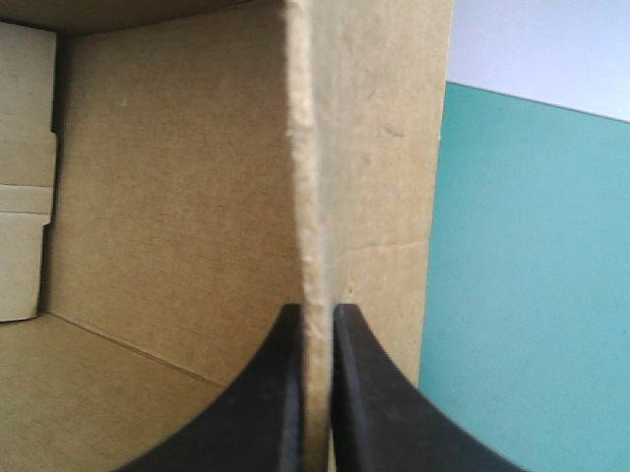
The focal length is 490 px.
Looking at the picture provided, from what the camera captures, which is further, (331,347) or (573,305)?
(573,305)

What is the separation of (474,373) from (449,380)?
2.1 centimetres

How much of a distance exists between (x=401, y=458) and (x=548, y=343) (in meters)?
0.39

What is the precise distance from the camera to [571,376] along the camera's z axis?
1.269ft

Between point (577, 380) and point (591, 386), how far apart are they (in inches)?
0.40

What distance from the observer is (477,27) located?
0.59 m

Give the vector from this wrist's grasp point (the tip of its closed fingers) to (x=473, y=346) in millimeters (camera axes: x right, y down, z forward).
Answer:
(133, 80, 289)

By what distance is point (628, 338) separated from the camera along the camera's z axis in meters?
0.39

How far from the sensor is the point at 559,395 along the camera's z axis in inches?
15.03

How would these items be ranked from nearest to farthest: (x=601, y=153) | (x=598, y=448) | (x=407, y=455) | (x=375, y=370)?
1. (x=407, y=455)
2. (x=375, y=370)
3. (x=598, y=448)
4. (x=601, y=153)

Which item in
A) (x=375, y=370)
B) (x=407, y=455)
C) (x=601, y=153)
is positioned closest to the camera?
(x=407, y=455)

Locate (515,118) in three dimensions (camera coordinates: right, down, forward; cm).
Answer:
(21.1, -9.9, 51.3)

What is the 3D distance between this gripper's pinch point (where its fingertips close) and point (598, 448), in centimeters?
34.6

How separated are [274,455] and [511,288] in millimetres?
410

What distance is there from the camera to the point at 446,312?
0.43 meters

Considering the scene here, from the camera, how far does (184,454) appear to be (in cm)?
6.1

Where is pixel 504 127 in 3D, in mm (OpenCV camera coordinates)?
(199, -90, 511)

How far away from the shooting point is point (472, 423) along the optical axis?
1.261ft

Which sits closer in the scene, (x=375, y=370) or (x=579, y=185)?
(x=375, y=370)

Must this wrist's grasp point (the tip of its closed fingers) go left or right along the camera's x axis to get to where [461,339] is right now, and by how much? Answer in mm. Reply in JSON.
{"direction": "right", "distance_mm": 124}

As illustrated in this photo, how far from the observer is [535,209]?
1.507 ft

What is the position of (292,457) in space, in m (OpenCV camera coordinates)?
(-0.003, 0.031, 0.063)

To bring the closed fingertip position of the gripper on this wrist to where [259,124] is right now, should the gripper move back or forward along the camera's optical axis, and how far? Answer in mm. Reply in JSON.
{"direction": "forward", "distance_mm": 89}

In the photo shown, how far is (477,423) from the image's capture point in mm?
384

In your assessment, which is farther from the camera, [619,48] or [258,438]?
[619,48]

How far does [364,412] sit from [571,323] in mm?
394
